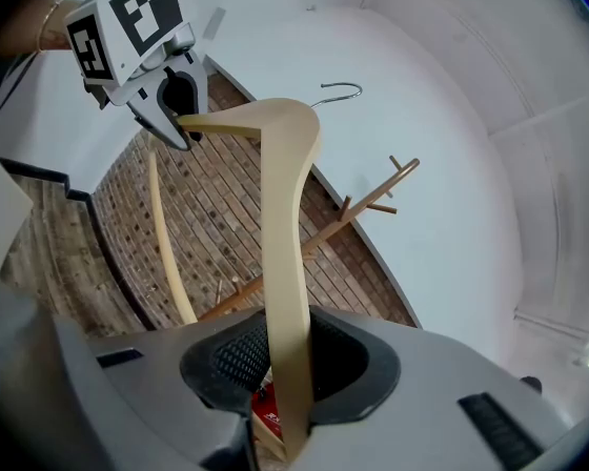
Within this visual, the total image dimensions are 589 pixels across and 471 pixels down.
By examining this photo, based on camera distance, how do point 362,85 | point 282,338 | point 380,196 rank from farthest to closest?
point 362,85
point 380,196
point 282,338

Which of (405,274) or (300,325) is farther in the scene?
(405,274)

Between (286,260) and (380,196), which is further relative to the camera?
(380,196)

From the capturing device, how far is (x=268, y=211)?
0.333 feet

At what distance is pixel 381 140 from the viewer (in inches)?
24.85

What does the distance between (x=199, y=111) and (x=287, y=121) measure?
5.53 inches

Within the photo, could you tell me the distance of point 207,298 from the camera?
77.5cm

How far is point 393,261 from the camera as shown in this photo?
66.2cm

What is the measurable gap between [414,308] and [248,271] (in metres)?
0.895

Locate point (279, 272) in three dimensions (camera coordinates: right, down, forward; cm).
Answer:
(-0.9, 2.3, 9.5)

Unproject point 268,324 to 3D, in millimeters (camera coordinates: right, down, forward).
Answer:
(-16, 54, 90)

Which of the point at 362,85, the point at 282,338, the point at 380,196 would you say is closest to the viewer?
the point at 282,338

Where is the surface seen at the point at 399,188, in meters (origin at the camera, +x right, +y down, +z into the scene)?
(0.492, -0.216, 0.643)

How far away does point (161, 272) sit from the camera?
76.4 cm

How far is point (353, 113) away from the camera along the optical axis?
623 millimetres

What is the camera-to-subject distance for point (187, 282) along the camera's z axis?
766mm

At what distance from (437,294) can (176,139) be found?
1174mm

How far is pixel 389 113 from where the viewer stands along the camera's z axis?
0.625 metres

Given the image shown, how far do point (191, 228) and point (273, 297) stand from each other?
33.43 inches

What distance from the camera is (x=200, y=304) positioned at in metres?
0.774

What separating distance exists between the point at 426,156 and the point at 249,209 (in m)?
0.986

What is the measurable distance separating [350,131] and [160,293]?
1357mm

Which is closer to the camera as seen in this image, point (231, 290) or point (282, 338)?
point (282, 338)
